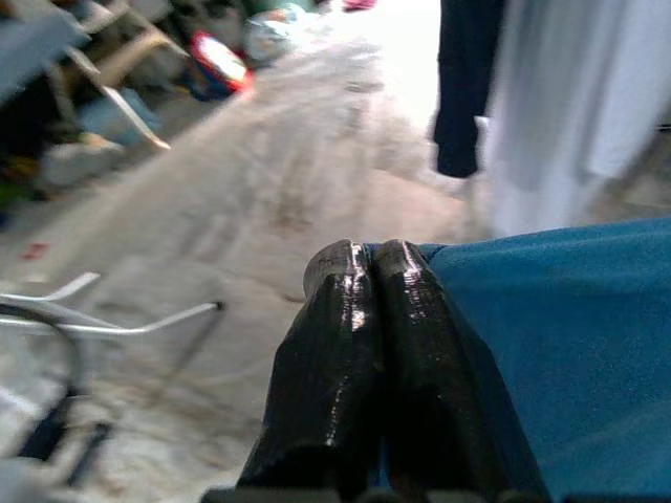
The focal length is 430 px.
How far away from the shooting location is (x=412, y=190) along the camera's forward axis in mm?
1181

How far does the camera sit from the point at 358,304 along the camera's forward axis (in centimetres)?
6.7

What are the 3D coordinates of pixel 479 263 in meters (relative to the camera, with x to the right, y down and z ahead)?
(0.032, 0.003, 0.094)

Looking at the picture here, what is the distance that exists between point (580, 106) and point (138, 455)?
1.076 metres

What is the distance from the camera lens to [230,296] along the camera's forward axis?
1.127m

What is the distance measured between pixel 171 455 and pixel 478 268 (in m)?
0.993

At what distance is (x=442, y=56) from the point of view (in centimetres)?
76.7

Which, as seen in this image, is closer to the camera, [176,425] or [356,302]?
[356,302]

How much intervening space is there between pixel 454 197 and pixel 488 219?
0.389ft

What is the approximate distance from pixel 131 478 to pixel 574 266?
1060 millimetres

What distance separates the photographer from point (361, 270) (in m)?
0.076

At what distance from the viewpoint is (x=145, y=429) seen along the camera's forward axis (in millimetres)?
954

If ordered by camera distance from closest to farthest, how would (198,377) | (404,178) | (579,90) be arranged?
1. (579,90)
2. (198,377)
3. (404,178)

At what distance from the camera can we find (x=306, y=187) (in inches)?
52.40

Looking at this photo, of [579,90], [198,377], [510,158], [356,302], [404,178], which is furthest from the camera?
[404,178]

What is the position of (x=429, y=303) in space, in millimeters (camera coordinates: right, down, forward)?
(15, 9, 66)

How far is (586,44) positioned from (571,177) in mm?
201

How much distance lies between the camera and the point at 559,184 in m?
0.719

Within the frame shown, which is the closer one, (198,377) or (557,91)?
(557,91)

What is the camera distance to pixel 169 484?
2.834 ft

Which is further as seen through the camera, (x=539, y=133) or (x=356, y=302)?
(x=539, y=133)

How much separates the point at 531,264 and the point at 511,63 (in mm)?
678

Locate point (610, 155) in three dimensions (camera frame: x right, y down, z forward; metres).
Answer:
(0.403, -0.136, 0.616)
